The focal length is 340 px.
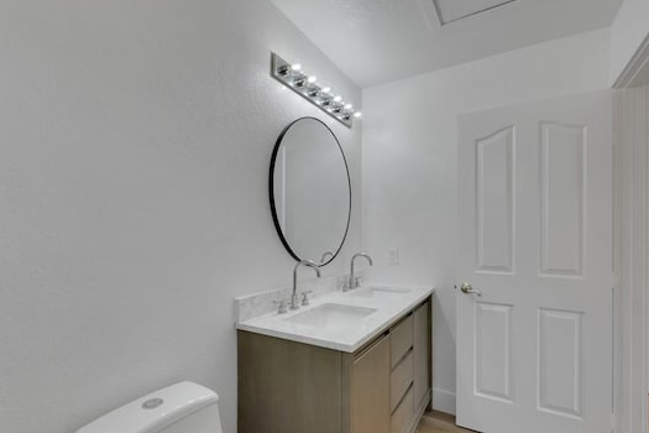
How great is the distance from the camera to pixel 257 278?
5.33 feet

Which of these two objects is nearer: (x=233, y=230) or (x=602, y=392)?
(x=233, y=230)

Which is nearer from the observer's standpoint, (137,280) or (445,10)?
(137,280)

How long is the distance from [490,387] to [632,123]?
1.65 meters

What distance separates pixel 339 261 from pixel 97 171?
1.64m

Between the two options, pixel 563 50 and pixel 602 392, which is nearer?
pixel 602 392

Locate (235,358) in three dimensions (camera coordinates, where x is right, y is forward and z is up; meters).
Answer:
(-0.41, 1.49, -0.65)

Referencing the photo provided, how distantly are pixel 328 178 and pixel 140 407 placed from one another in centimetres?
160

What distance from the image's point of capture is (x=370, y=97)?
2.73 meters

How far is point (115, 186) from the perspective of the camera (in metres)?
1.07

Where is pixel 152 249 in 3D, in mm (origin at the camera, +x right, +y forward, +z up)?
(-607, 1164, -117)

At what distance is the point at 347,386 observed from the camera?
1.22 meters

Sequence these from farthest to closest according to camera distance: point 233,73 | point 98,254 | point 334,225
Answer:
point 334,225
point 233,73
point 98,254

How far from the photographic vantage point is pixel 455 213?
2.33 metres

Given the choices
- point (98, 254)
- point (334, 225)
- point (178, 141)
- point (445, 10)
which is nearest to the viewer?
point (98, 254)

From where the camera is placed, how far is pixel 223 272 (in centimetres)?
144

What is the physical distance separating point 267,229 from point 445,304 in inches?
55.5

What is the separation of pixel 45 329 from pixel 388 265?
81.9 inches

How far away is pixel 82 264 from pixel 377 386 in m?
1.23

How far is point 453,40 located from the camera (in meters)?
2.12

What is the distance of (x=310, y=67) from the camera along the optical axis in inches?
82.8

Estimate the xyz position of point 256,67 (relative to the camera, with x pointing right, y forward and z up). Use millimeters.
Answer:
(-333, 1666, 719)

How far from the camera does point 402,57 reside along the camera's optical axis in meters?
2.30
